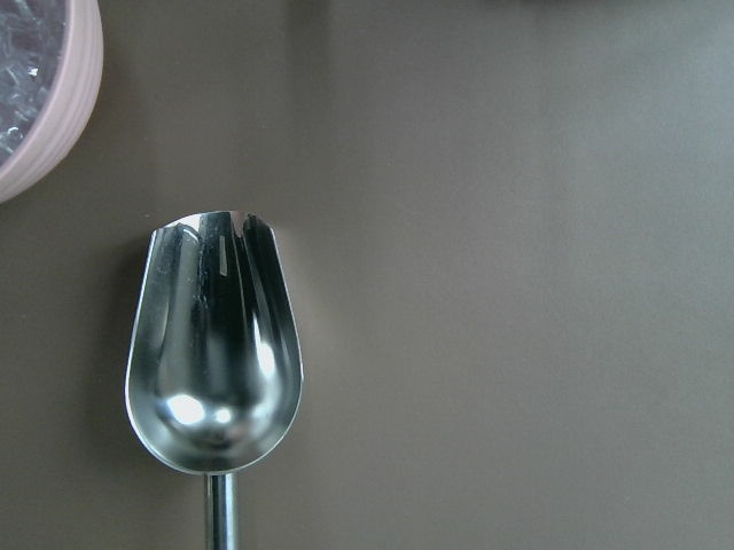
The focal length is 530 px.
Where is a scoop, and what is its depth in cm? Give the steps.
Position in the image: (212, 384)
Opposite edges: (127, 365), (299, 392)
Span in pixels = sqrt((299 - 127)**2 + (392 - 365)**2) = 174 px
Physical span ~ 9.9 cm
Depth = focal length * physical span / span in pixels = 530 * 9.9 / 174 = 30.2 cm
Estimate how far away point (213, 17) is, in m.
0.323
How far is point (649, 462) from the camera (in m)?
0.347
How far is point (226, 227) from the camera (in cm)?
31.8
